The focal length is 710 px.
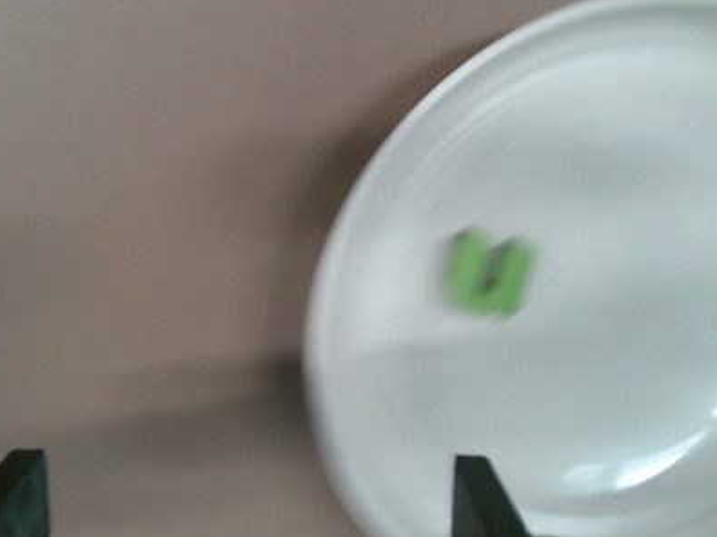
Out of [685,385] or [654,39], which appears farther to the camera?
[685,385]

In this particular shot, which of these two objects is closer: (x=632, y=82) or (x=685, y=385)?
(x=632, y=82)

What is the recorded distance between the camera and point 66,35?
0.625 ft

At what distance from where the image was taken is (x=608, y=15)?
7.40 inches

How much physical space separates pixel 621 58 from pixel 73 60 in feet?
0.516

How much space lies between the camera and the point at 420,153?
201mm

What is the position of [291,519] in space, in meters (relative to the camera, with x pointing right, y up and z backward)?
(-0.023, -0.085, -0.245)

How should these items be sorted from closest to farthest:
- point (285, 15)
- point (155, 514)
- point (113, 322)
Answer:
point (285, 15)
point (113, 322)
point (155, 514)

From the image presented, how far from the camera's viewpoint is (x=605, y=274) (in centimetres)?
22.8

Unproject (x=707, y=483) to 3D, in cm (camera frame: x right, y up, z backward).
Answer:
(11.7, -7.2, -25.2)

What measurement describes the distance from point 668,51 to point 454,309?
3.82 inches

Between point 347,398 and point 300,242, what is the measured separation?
4.9cm

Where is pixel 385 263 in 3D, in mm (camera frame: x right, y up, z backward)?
(8, 2, -214)

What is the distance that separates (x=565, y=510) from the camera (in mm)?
249

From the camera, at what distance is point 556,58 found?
19.8cm

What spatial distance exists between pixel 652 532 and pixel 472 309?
104 mm

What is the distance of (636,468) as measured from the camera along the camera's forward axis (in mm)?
250

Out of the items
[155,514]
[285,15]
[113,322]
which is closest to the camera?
[285,15]

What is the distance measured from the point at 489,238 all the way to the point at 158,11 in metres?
0.119

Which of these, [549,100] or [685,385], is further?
[685,385]

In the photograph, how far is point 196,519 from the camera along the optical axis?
0.789ft

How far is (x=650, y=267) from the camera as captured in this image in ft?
0.752
